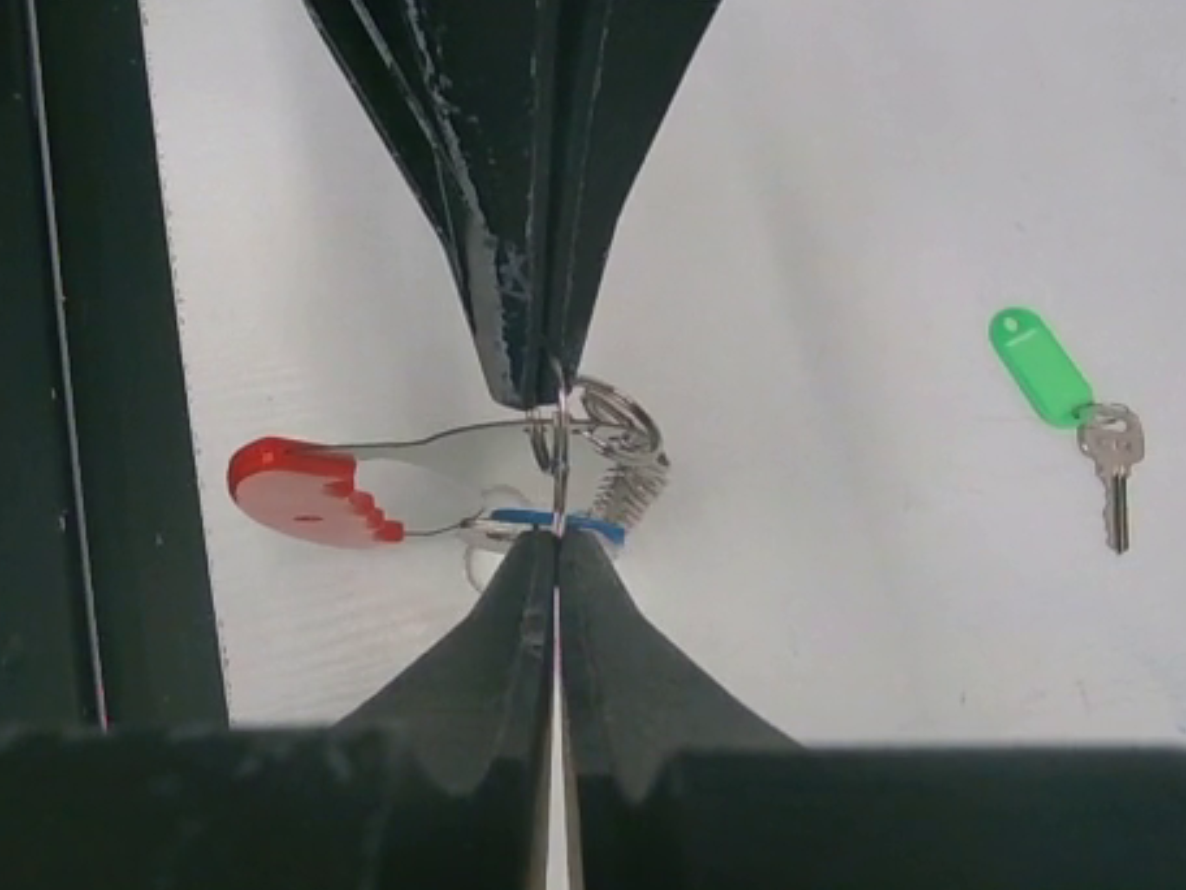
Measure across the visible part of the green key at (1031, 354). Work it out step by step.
Actual size ≈ 4.6 cm
Edges: (1001, 313), (1079, 420)
Apparent size = √((1079 − 1001)² + (420 − 313)²) = 132 px
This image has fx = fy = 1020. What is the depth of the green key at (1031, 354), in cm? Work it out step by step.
Depth = focal length × actual size ÷ apparent size = 1020 × 4.6 ÷ 132 = 35.5 cm
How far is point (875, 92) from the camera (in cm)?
38.6
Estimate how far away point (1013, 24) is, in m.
0.406
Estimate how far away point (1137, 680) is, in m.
0.337
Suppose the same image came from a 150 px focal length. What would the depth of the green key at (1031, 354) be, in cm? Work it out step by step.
Depth = focal length × actual size ÷ apparent size = 150 × 4.6 ÷ 132 = 5.2 cm
